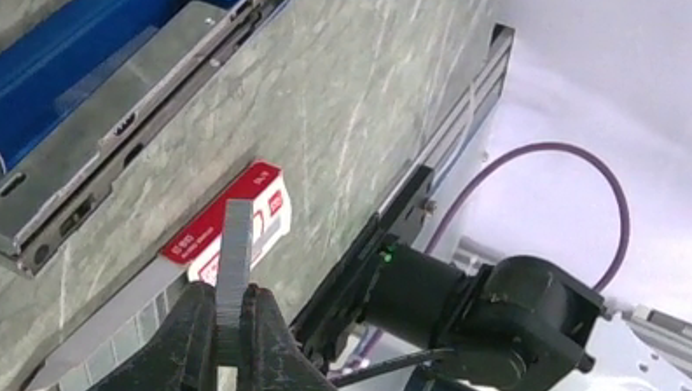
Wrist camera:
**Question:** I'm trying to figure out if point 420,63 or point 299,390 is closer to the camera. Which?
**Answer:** Point 299,390.

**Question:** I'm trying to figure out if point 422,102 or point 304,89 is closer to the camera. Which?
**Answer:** Point 304,89.

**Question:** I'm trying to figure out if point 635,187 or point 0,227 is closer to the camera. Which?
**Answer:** Point 0,227.

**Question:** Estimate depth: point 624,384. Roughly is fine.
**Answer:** Approx. 19 in.

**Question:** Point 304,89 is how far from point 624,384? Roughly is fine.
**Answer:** Approx. 11 in.

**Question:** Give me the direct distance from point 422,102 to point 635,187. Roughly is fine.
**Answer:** Approx. 13 in.

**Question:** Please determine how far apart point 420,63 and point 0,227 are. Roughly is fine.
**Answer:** Approx. 15 in.

